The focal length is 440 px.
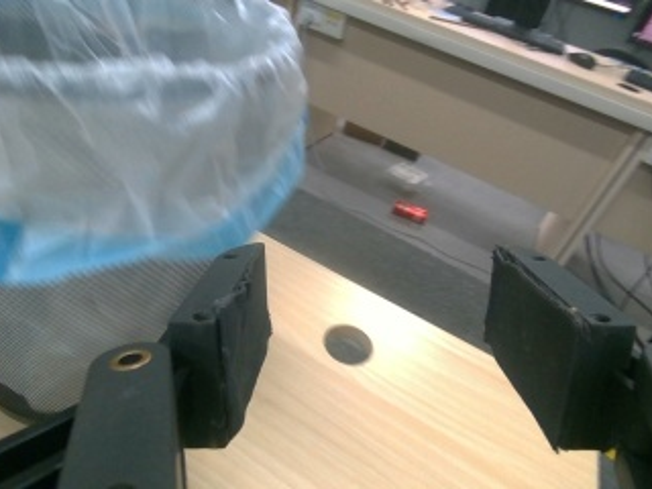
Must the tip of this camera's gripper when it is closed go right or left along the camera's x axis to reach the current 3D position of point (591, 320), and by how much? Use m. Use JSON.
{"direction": "right", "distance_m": 0.029}

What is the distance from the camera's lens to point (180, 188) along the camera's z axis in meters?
0.19

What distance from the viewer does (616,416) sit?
6.8 centimetres

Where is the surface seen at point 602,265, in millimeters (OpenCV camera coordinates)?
(1107, 86, 1736)

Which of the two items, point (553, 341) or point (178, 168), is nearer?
point (553, 341)

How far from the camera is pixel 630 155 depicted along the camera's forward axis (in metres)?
1.22

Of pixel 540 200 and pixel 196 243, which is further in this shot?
pixel 540 200

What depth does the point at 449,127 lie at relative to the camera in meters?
1.44

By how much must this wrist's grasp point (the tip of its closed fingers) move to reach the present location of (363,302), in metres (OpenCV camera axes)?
(0.030, 0.057, 0.371)

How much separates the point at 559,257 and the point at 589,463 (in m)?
1.24

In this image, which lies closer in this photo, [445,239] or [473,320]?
[473,320]

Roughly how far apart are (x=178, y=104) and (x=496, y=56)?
4.307ft

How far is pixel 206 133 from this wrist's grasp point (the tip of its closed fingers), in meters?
0.10

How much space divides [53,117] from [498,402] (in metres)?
0.42

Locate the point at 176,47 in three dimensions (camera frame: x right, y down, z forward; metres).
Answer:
(-0.108, -0.143, 0.323)

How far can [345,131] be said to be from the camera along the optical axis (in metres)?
2.21

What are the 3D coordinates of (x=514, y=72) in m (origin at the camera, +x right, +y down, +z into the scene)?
(0.543, -0.496, 1.255)

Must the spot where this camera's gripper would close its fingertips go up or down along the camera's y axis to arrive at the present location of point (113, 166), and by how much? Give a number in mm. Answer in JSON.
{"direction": "up", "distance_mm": 36}

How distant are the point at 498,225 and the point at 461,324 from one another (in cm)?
68.0

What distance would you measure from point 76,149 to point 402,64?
1.40 metres

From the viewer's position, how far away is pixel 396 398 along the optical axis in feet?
1.31

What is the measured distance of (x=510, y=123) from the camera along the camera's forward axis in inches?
52.92

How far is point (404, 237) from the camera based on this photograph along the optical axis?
1.65 metres

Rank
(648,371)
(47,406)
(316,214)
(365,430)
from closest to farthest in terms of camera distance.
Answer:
(648,371)
(47,406)
(365,430)
(316,214)

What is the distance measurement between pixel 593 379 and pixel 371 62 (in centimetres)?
151.4

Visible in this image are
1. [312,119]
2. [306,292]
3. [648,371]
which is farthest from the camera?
[312,119]

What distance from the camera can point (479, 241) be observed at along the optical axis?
68.40 inches
